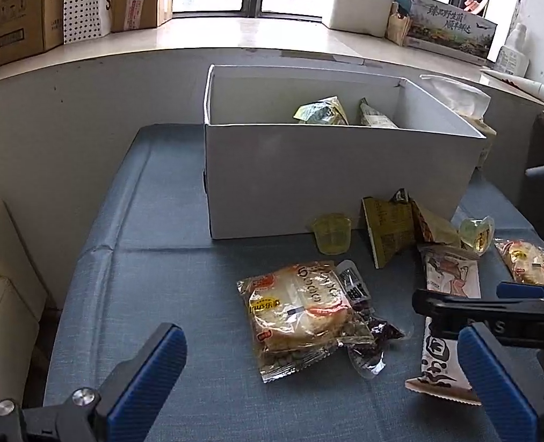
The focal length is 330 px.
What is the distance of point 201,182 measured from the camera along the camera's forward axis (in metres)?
0.40

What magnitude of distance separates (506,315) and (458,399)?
0.08 meters

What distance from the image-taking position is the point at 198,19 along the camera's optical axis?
80.9 cm

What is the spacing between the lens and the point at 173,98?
50.8 cm

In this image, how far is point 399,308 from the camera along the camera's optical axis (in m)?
0.27

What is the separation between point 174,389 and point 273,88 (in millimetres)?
381

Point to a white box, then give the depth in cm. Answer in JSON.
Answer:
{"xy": [331, 175], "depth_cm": 29.6}

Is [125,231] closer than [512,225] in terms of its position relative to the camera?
Yes

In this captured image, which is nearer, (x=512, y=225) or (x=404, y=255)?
(x=404, y=255)

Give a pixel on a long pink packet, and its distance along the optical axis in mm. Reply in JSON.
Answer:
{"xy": [449, 283], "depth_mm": 265}

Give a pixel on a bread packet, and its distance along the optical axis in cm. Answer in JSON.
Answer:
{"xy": [298, 315], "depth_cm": 22.6}

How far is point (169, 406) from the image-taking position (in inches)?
7.71

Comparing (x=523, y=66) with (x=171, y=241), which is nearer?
(x=171, y=241)

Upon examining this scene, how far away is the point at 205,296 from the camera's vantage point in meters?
0.27

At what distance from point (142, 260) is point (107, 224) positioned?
0.246 ft

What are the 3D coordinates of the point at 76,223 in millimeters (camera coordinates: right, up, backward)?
(-436, -2, -639)

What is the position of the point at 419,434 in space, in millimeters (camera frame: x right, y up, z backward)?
(98, -152, -180)

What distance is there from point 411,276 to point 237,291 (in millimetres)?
167

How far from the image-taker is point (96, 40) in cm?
60.0

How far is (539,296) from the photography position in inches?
7.43
